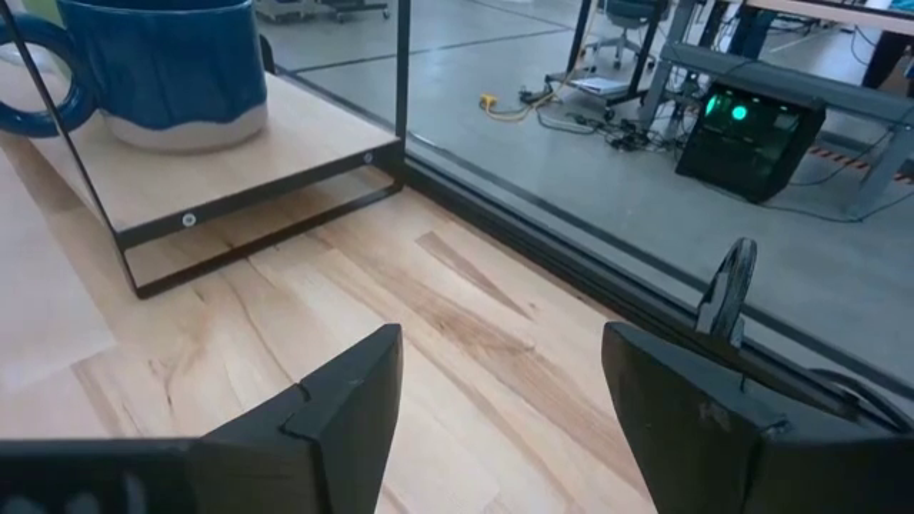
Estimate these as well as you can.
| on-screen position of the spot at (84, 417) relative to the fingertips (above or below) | below |
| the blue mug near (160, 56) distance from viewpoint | 26.9cm |
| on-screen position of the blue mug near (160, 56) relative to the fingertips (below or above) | above |
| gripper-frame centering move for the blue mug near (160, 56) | left by 18.6cm and up by 7.2cm |
